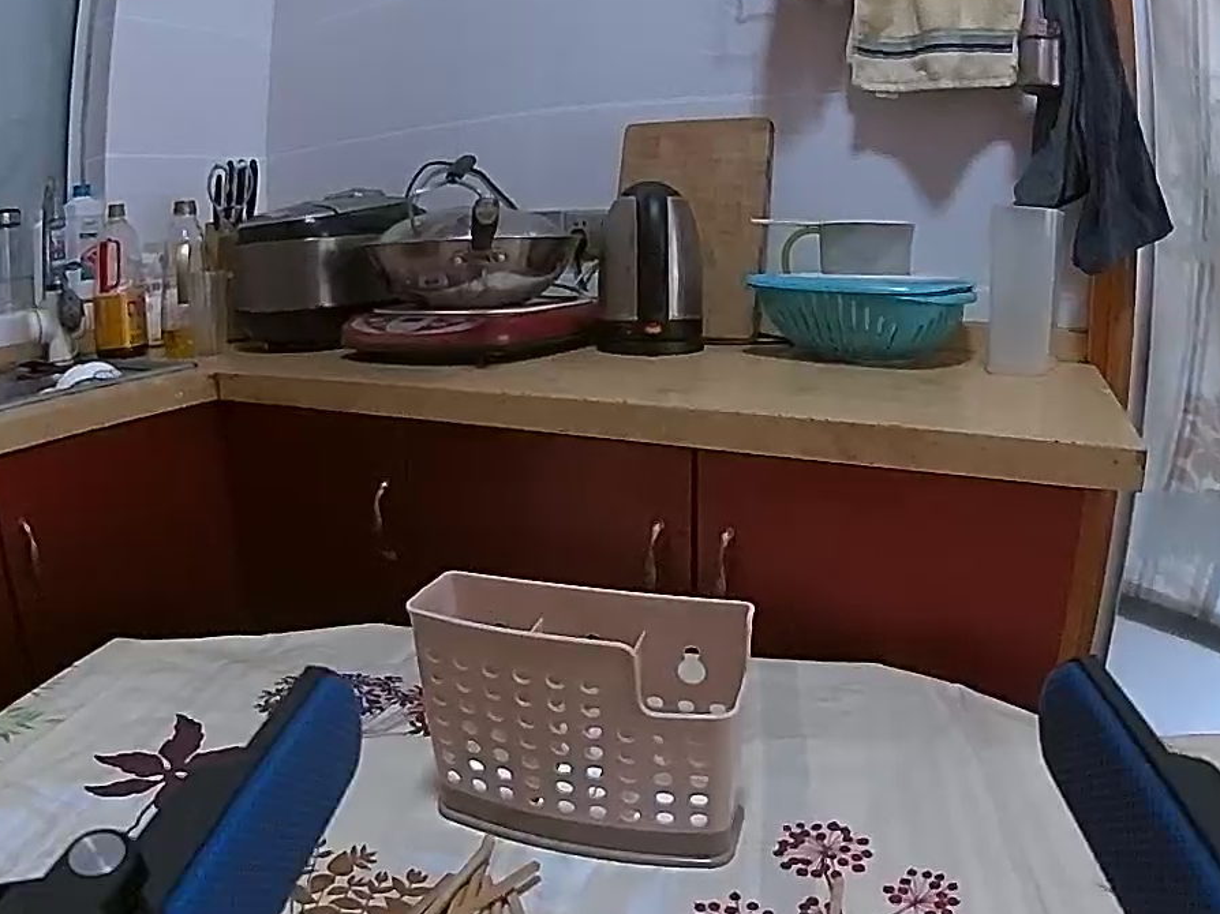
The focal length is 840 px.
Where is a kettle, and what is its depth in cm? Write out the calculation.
Pixel: (652, 244)
Opposite edges: (602, 267), (702, 267)
Size in the image = 702 − 602 = 100 px
Real size ≈ 13.2 cm
Depth = focal length × real size / size in the image = 840 × 13.2 / 100 = 110.9 cm
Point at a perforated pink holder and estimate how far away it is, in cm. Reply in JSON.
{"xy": [584, 718], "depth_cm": 41.6}
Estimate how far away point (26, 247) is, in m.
1.15
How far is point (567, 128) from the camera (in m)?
1.37
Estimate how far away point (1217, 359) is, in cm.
122.4
